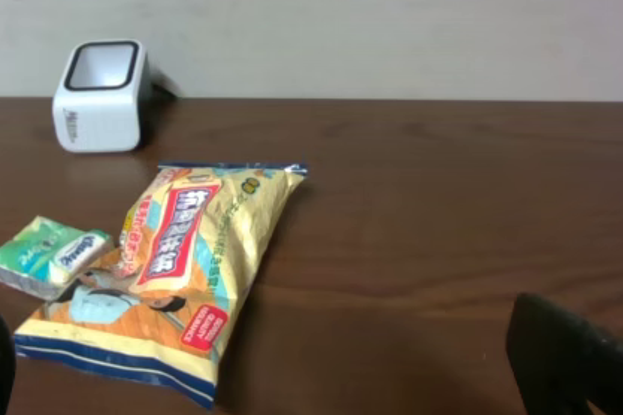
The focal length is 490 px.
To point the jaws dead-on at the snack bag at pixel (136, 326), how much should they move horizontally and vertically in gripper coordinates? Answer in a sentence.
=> The in-plane displacement from the gripper axis to the snack bag at pixel (136, 326) amounts to 6.0 cm to the left and 10.7 cm down.
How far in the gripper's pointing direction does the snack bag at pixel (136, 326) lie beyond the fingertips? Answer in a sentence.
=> Ignoring sideways offset, the snack bag at pixel (136, 326) is ahead of the fingertips along the tool axis by 12.5 cm.
